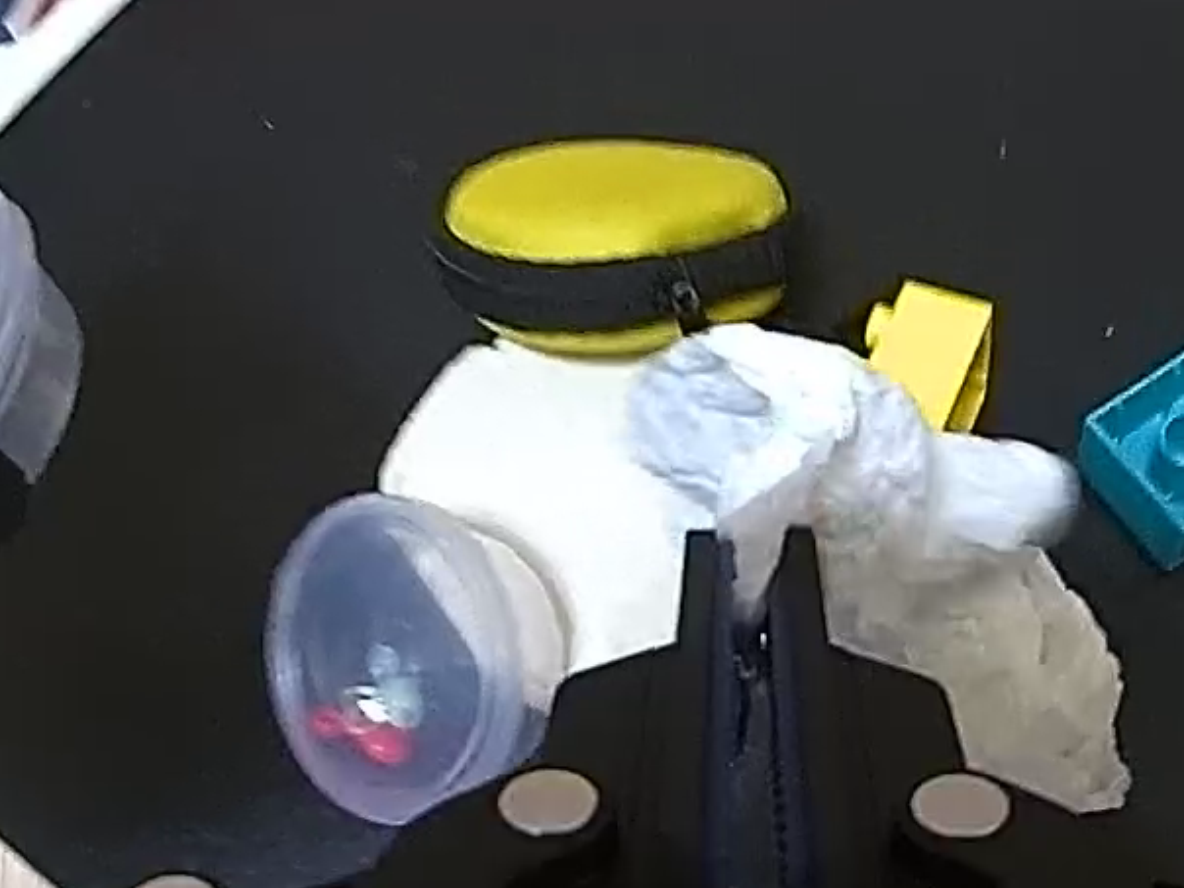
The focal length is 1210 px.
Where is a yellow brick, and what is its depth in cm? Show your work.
Position in the image: (937, 347)
Opposite edges: (864, 340), (988, 369)
Size in pixels = √((988 − 864)² + (369 − 340)²) = 127 px
True size ≈ 2.5 cm
Distance from the camera = focal length × true size / size in pixels = 1210 × 2.5 / 127 = 23.8 cm
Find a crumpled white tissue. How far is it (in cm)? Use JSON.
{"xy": [928, 549], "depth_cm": 13.9}
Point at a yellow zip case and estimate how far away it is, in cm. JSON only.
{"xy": [618, 230], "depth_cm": 23.5}
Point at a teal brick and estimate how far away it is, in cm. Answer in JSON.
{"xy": [1183, 453], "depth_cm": 23.1}
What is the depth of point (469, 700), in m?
0.202
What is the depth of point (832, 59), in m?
0.341
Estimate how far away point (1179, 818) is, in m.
0.197
